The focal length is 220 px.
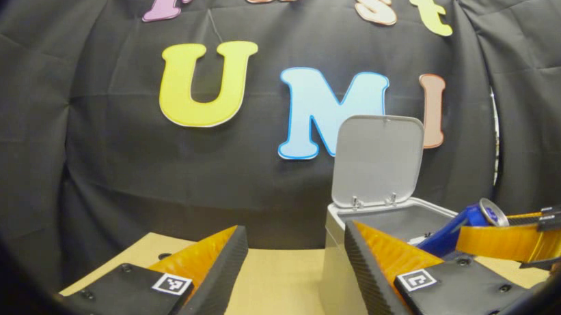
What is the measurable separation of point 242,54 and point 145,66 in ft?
1.303

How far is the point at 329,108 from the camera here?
2.294 feet

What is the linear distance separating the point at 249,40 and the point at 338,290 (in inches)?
34.21

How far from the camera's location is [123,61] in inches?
25.68

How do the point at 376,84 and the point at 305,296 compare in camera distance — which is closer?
the point at 305,296

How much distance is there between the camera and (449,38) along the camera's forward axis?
28.93 inches

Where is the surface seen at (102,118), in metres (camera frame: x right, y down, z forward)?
(-0.720, -0.146, 0.650)

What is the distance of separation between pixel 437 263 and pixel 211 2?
1.053 meters

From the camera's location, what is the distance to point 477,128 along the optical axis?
765 millimetres

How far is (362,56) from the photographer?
709 mm

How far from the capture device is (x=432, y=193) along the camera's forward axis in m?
0.787

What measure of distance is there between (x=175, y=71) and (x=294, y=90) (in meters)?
0.437

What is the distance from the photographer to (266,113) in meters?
0.699

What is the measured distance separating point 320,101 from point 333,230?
48.9 cm

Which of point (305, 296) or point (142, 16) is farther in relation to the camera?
point (142, 16)

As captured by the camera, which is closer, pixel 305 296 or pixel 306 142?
pixel 305 296

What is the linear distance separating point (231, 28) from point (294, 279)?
98.6cm

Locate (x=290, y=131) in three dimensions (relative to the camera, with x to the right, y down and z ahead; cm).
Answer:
(3.3, -9.6, 70.1)

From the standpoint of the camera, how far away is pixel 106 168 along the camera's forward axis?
2.189 ft

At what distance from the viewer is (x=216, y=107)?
68.4 centimetres

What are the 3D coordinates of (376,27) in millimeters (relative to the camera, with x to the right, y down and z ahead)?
(407, -611, 700)
